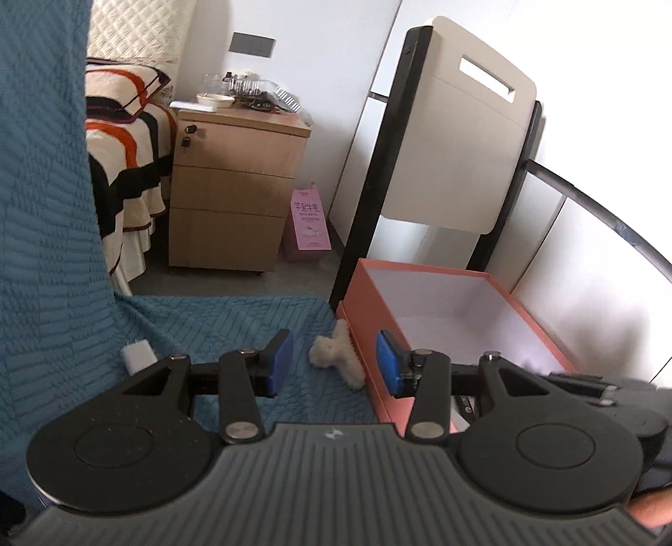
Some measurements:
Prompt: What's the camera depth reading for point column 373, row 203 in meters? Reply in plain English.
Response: About 0.459 m from the camera.

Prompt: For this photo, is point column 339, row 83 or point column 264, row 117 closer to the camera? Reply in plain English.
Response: Pretty sure it's point column 264, row 117.

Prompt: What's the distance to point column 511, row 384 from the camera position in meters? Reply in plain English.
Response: It's about 0.080 m away.

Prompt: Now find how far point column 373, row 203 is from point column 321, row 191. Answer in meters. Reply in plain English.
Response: ~1.129 m

